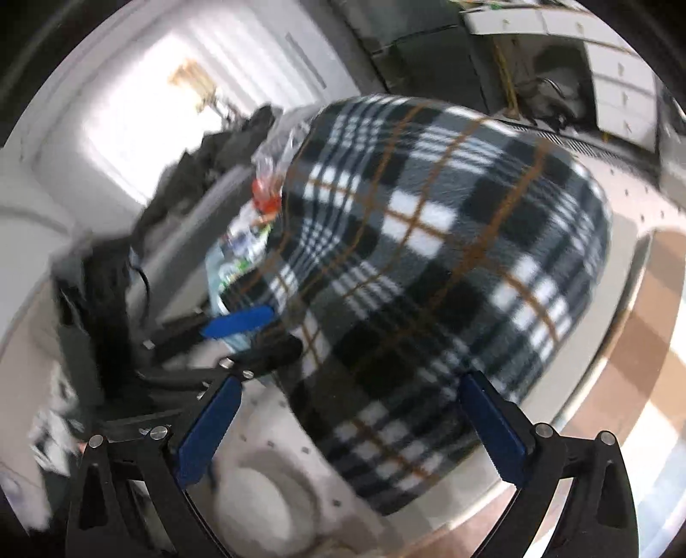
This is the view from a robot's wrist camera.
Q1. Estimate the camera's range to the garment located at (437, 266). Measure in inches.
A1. ~4.8in

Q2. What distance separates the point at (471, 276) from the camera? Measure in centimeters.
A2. ~10.9cm

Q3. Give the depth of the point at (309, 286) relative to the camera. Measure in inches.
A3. ~7.1in

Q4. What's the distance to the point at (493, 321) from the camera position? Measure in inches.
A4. ~3.9in

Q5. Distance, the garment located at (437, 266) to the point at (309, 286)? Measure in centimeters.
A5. ~9.3cm

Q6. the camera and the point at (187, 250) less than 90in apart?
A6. yep

